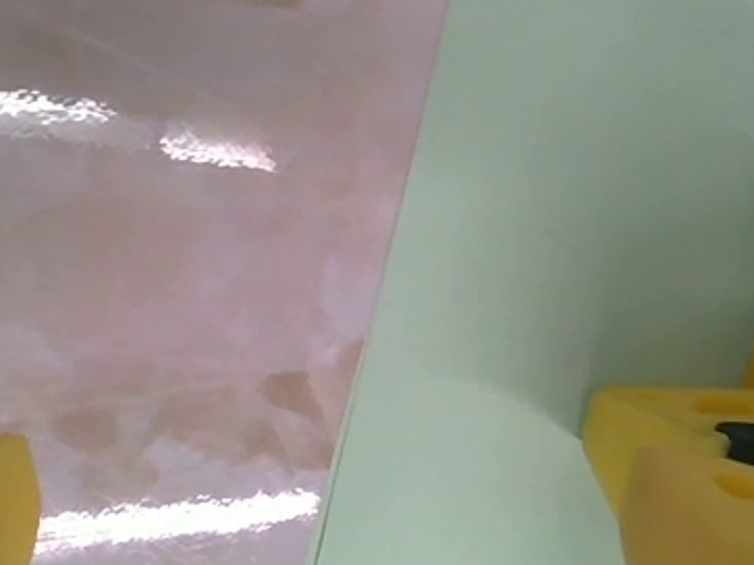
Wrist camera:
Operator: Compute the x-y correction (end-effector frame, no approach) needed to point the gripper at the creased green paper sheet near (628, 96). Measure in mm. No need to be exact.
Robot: right by 61 mm, up by 13 mm
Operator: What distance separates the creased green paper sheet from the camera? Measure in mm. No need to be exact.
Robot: 170 mm
